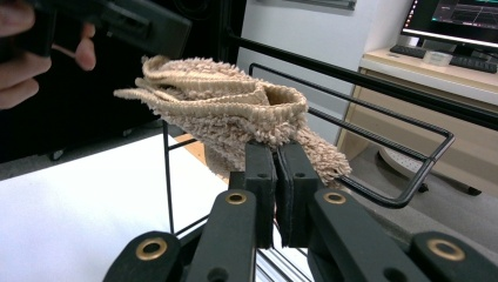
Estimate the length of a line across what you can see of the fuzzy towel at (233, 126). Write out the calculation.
True span ~ 5.2 cm
Edges: (217, 171), (252, 78)
Span in the image = sqrt((252 - 217)**2 + (171 - 78)**2) = 99 px
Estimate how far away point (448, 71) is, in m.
1.042
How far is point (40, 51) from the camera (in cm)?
14.3
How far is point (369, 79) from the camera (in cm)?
92.0
